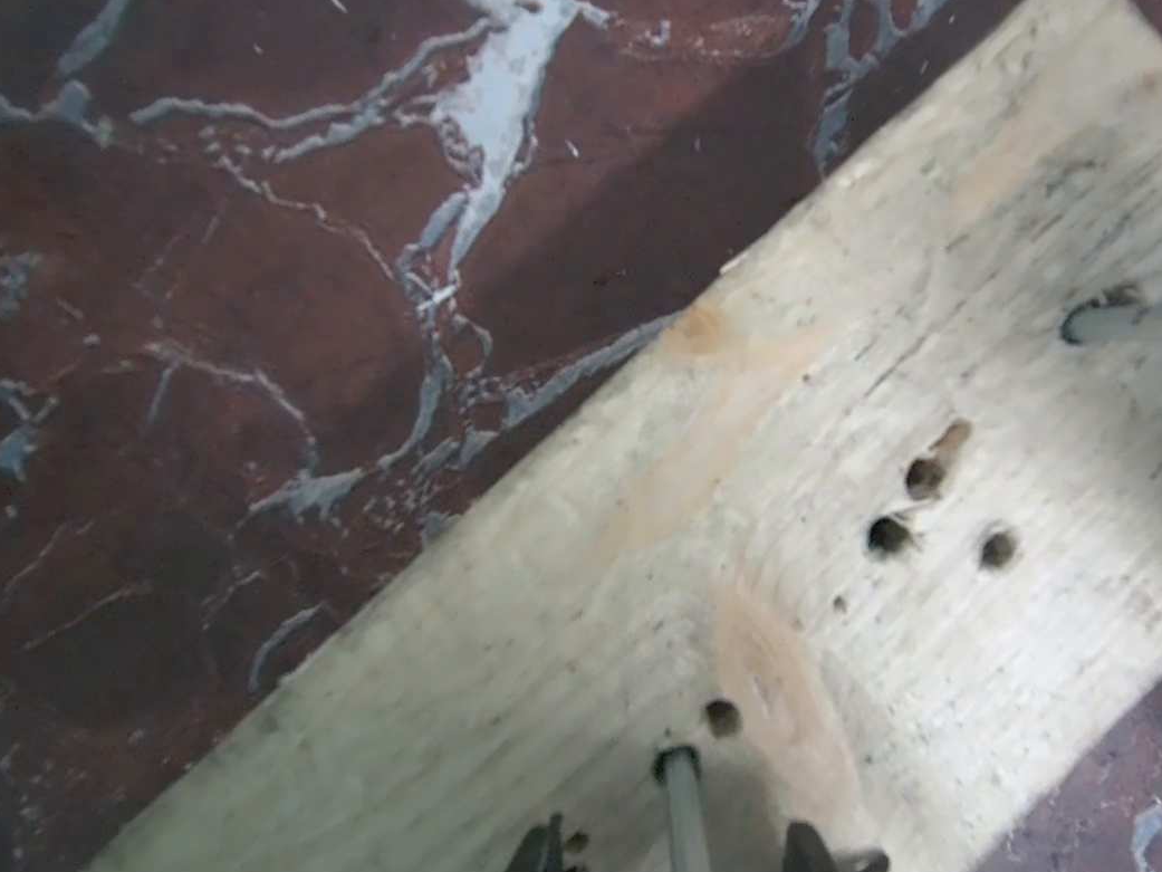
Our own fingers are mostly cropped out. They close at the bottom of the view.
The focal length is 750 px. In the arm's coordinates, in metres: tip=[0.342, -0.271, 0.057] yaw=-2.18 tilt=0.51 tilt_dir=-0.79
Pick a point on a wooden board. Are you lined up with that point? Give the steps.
Wooden board: at (661, 575)
Going straight down, the gripper lands at: (671, 855)
Offset right in the image ≈ -0.001 m
Offset up in the image ≈ 0.033 m
Image right, in the arm's axes = (cos(yaw), sin(yaw)) = (cos(-2.18), sin(-2.18)) = (-0.572, -0.820)
Image up, in the arm's axes = (-sin(yaw), cos(yaw)) = (0.820, -0.572)
Move = offset right × image right + offset up × image up = -0.001 × (-0.572, -0.820) + 0.033 × (0.820, -0.572) = (0.028, -0.018) m
New position = tip + move = (0.342, -0.271) + (0.028, -0.018) = (0.370, -0.289) m
Length of the move = √(0.028² + (-0.018)²) = 0.033 m
Lined up (within 0.02 m)? 0.033 ≥ 0.02, so no
